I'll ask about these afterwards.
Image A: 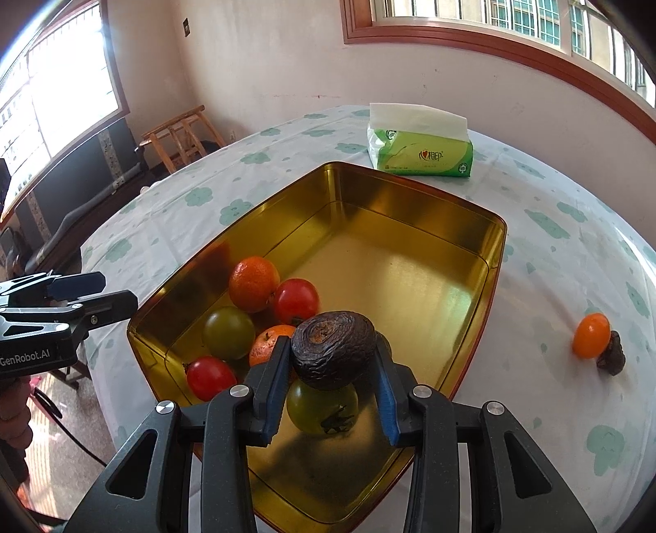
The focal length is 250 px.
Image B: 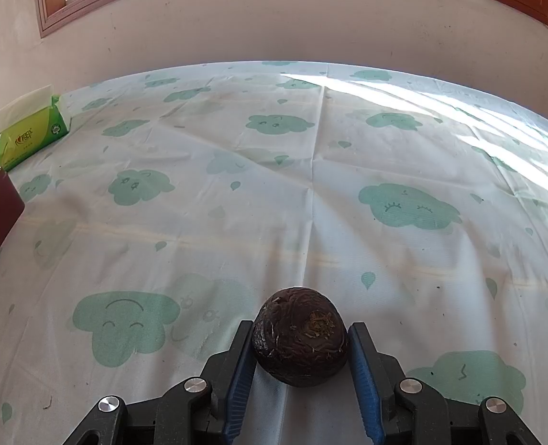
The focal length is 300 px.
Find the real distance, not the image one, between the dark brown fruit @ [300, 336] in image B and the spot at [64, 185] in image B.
about 0.266 m

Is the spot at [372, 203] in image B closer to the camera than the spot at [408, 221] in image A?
yes

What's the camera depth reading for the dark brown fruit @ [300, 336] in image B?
about 0.097 m

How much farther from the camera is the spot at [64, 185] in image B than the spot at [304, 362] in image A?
0.133 m

